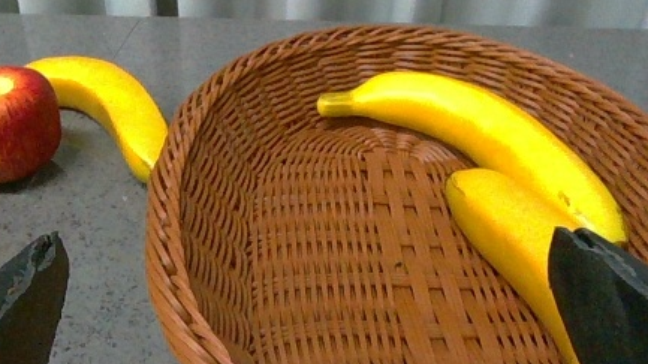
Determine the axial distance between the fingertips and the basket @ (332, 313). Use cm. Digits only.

11.6

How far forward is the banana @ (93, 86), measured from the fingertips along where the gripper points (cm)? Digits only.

29.8

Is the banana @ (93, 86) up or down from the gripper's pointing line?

down

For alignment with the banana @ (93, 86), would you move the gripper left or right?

left

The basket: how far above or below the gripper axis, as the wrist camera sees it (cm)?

down 14.9

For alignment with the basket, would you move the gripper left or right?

right

